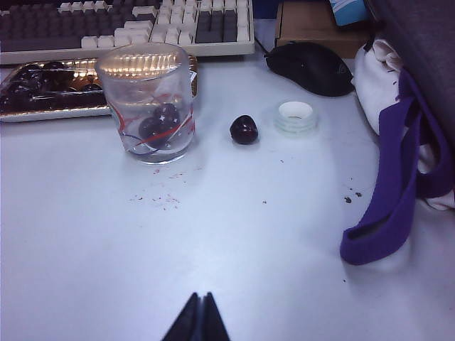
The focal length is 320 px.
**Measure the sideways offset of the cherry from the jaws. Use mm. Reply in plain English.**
The lateral offset of the cherry from the gripper fingertips is 16 mm to the right.

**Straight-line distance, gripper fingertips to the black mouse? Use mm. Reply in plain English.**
The Euclidean distance from the gripper fingertips to the black mouse is 359 mm.

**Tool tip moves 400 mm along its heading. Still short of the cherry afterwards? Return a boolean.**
False

